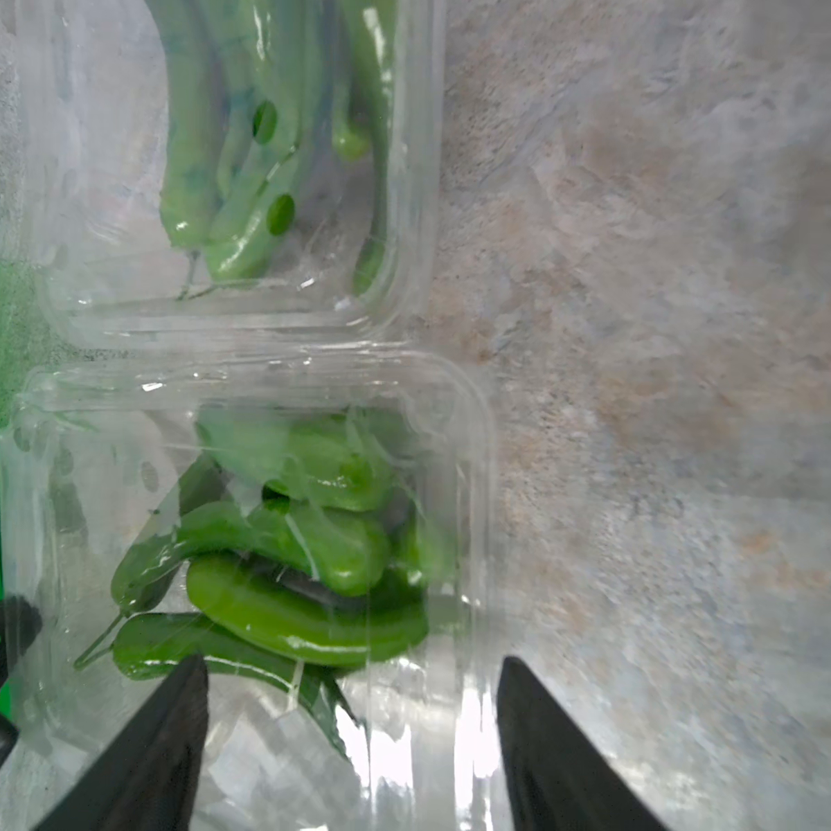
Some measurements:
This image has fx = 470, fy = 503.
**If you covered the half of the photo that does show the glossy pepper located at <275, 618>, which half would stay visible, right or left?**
Right.

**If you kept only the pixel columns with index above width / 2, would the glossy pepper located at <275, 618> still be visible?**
No.

